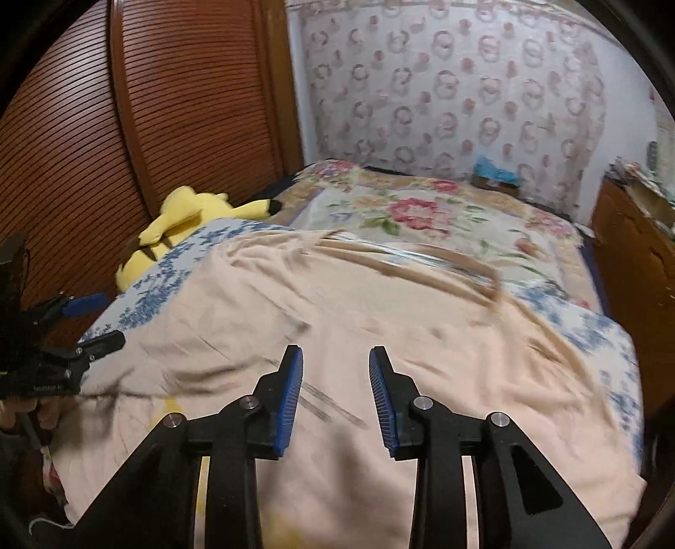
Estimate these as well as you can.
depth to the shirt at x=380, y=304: 210 millimetres.
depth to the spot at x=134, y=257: 494 millimetres.
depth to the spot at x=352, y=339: 188 millimetres.
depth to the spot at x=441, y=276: 224 millimetres.
